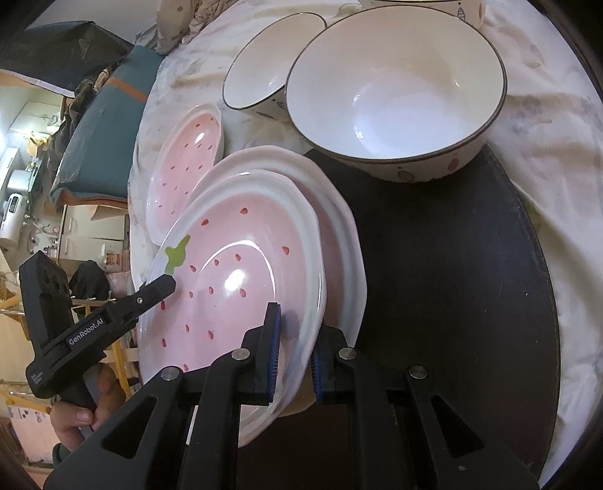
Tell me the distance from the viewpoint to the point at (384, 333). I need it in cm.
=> 12.0 cm
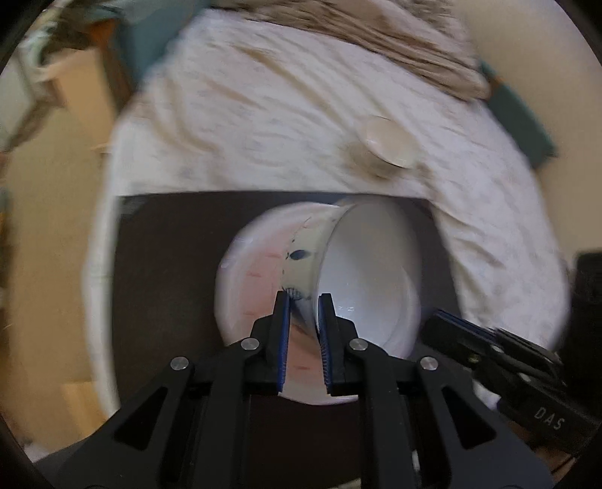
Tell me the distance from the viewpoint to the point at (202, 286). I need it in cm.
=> 22.5 cm
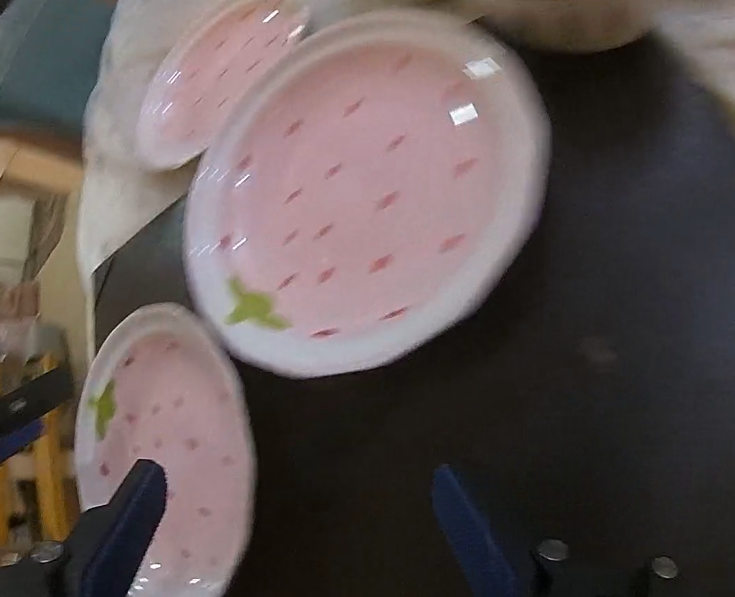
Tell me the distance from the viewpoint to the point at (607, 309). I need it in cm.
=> 14.7 cm
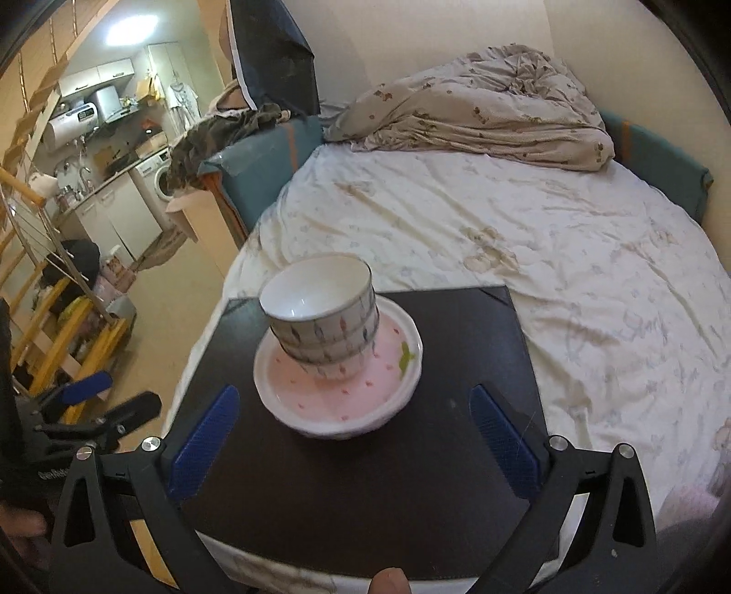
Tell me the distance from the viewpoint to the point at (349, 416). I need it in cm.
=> 27.9 cm
